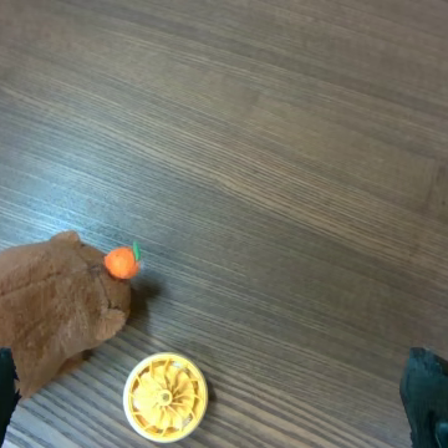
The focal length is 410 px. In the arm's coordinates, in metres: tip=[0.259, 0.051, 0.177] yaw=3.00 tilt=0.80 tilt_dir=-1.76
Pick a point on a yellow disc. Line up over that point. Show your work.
Yellow disc: pixel (164, 398)
Spot straight below the gripper: (195, 369)
Offset right in the image ≈ -0.018 m
Offset up in the image ≈ -0.017 m
Image right, in the arm's axes = (cos(yaw), sin(yaw)) = (cos(3.00), sin(3.00)) = (-0.990, 0.141)
Image up, in the arm's axes = (-sin(yaw), cos(yaw)) = (-0.141, -0.990)
Move = offset right × image right + offset up × image up = -0.018 × (-0.990, 0.141) + (-0.017) × (-0.141, -0.990) = (0.020, 0.014) m
Goal = tip + move = (0.259, 0.051) + (0.020, 0.014) = (0.279, 0.065) m
Distance to move = √(0.020² + 0.014²) = 0.024 m
Lined up before the move (within 0.02 m)? 0.024 ≥ 0.02, so no
